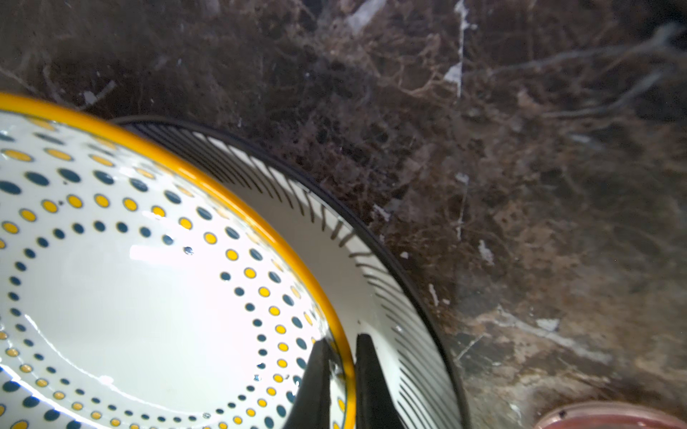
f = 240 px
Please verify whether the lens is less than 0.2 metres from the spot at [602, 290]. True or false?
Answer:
True.
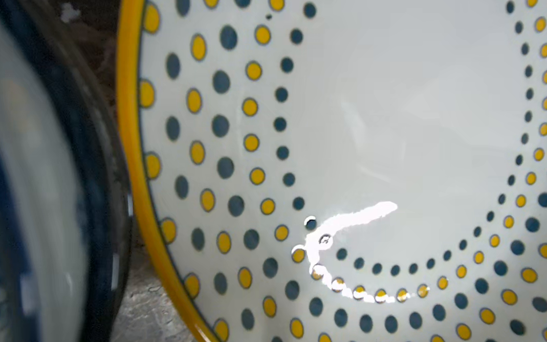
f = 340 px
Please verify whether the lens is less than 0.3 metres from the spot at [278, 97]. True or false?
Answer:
True.
